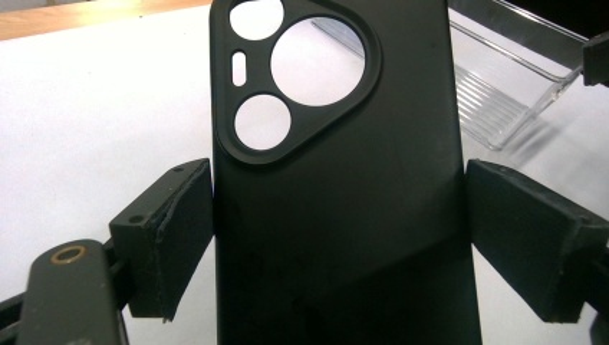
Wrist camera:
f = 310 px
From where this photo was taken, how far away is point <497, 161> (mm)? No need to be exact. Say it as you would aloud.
Two hundred fifty-three millimetres.
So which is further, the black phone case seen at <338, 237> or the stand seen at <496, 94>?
The stand.
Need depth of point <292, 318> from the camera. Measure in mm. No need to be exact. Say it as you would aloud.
Eighty millimetres.
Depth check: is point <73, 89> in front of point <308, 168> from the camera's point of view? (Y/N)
N.
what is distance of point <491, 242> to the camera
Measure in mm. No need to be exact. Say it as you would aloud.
Seventy-six millimetres.
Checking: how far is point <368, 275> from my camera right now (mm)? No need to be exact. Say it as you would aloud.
Seventy-nine millimetres.
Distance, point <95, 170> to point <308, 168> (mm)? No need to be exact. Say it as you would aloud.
One hundred seventy-nine millimetres.
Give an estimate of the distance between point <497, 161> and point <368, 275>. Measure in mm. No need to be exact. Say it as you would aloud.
Two hundred twenty-eight millimetres.
